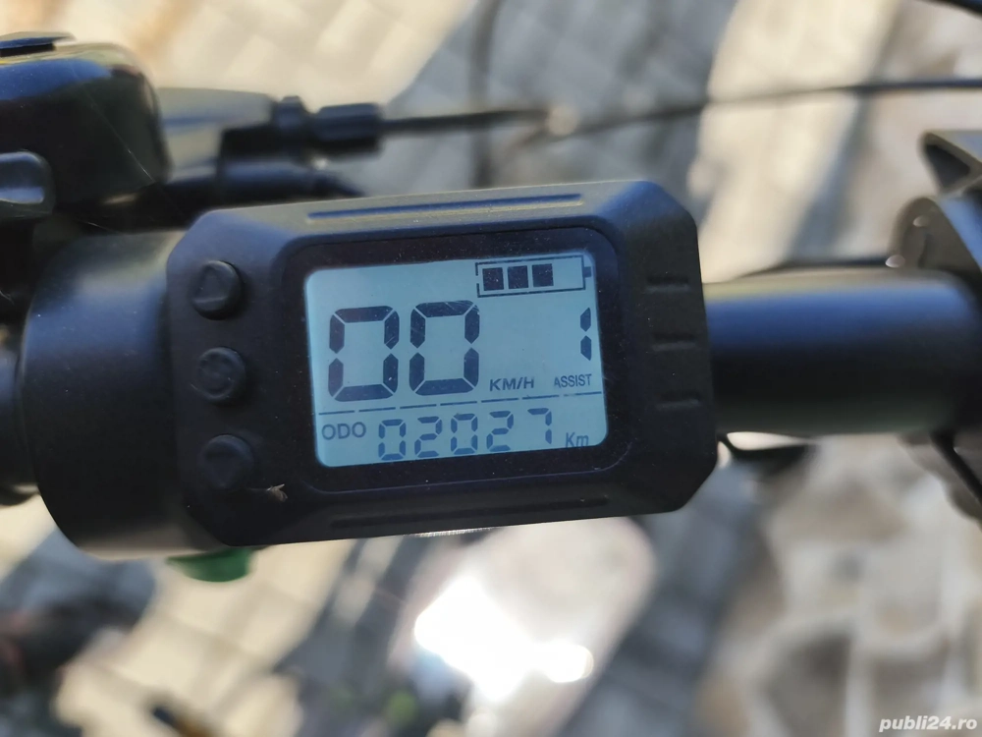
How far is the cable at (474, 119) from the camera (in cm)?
15.9
